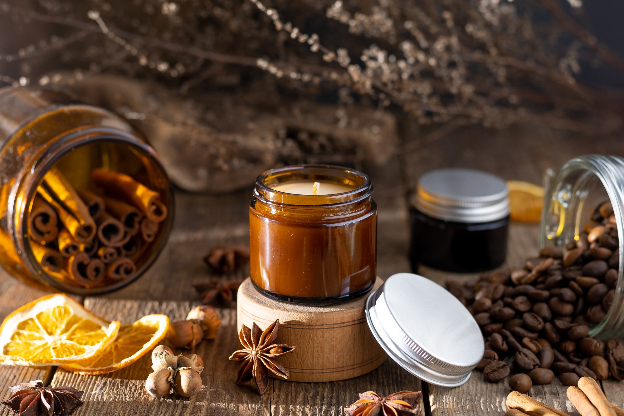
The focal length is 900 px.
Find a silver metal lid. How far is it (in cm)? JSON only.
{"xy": [425, 329], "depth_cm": 37.5}
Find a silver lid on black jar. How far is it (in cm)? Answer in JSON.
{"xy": [462, 195], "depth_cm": 47.6}
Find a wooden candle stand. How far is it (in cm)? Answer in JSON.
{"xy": [316, 335], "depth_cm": 37.8}
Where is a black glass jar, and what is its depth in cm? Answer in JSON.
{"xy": [460, 220], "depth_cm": 47.5}
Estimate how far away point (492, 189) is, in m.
0.485
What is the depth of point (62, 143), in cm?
41.8
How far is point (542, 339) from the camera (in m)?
0.404
